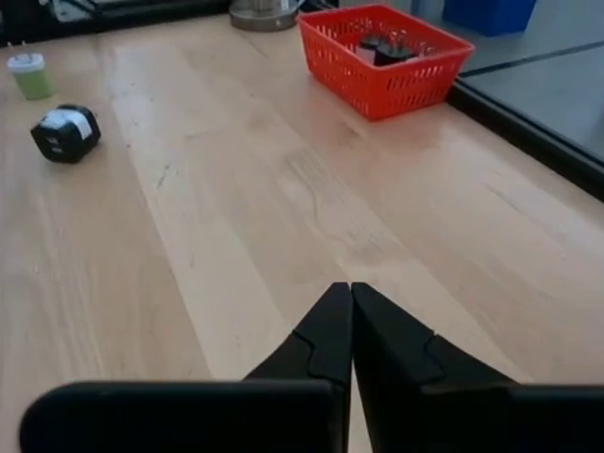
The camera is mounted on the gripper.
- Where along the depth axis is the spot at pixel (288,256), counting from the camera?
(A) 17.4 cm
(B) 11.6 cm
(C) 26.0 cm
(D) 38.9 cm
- C
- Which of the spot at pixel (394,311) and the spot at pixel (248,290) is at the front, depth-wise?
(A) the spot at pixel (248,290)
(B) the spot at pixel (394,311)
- B
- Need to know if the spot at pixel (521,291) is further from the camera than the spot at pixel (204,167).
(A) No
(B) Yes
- A
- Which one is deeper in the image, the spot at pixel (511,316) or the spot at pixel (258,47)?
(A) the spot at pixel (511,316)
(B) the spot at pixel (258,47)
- B
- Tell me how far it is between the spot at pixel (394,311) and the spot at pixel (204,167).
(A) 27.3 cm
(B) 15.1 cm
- A
